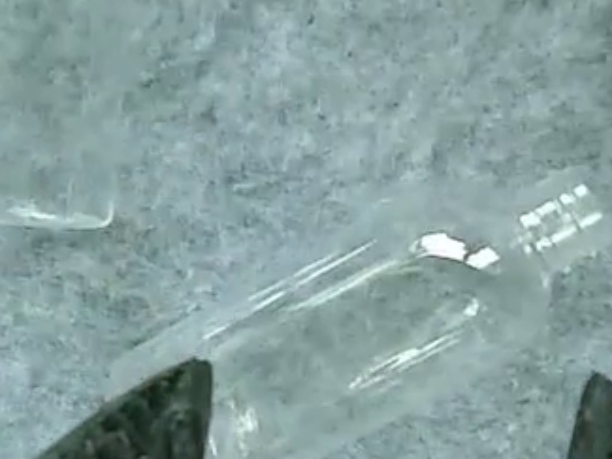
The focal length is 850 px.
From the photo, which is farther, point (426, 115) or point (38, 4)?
point (38, 4)

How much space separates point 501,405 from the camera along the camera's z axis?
0.657 feet

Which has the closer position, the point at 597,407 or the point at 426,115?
the point at 597,407

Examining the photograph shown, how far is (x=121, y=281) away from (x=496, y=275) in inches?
3.77

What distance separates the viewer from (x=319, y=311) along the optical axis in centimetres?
21.0

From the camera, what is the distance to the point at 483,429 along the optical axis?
201mm

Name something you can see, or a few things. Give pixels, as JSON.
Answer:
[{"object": "clear uncapped bottle", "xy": [379, 333]}]

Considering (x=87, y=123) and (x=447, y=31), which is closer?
(x=447, y=31)

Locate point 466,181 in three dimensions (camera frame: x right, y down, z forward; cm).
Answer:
(3.8, -1.1, 20.0)

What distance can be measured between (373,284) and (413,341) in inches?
0.65

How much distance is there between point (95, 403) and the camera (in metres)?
0.225

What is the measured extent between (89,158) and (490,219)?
0.343 feet

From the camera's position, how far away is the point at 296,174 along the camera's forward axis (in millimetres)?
210

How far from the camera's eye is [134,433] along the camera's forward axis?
11.1cm

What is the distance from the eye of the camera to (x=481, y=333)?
7.91 inches

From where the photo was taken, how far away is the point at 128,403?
115 mm

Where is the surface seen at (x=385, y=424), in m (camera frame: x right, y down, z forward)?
(0.019, 0.047, 0.207)
